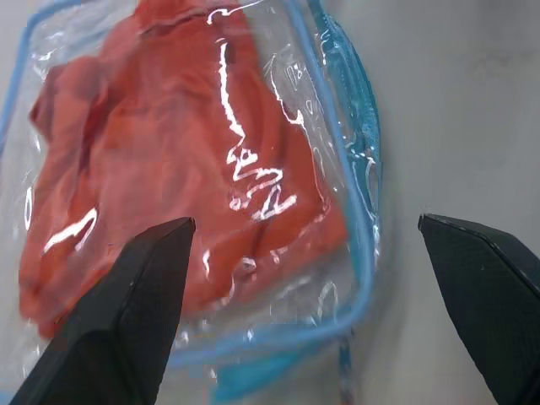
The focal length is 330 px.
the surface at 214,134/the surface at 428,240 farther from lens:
surface at 214,134
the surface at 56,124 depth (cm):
19
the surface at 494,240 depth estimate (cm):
7
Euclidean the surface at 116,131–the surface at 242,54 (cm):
8
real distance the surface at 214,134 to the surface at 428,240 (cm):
11
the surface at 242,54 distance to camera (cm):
19
